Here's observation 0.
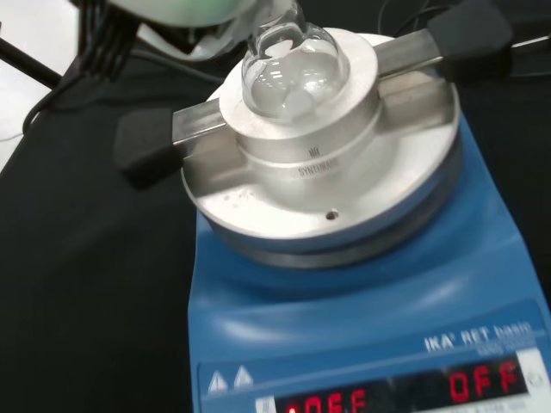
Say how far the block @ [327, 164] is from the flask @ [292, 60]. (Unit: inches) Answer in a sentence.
Measured in 3D, the distance from the block @ [327, 164] to the flask @ [292, 60] is 2.0 inches.
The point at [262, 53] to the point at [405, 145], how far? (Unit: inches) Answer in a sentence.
The point at [262, 53] and the point at [405, 145] sit about 3.1 inches from each other.
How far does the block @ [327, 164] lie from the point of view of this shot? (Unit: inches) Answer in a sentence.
The block @ [327, 164] lies at roughly 9.6 inches from the camera.
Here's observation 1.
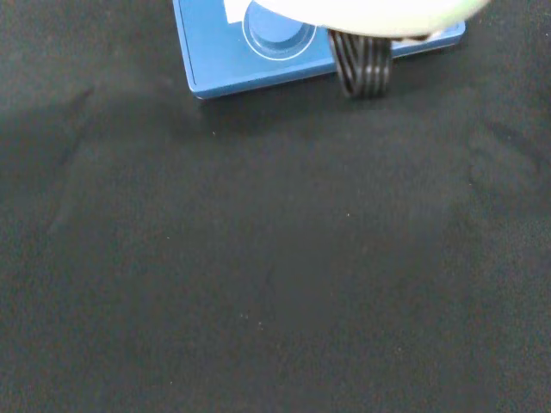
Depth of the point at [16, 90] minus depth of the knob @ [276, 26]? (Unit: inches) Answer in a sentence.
In this image, the point at [16, 90] is behind the knob @ [276, 26] by roughly 2.0 inches.
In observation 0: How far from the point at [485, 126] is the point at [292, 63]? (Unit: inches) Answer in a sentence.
Measured in 3D, the distance from the point at [292, 63] to the point at [485, 126] is 6.9 inches.
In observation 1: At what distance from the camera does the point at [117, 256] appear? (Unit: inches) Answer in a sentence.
In camera coordinates, the point at [117, 256] has a depth of 11.6 inches.
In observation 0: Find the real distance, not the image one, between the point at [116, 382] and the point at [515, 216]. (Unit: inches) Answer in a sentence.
Measured in 3D, the distance from the point at [116, 382] to the point at [515, 216] is 9.9 inches.
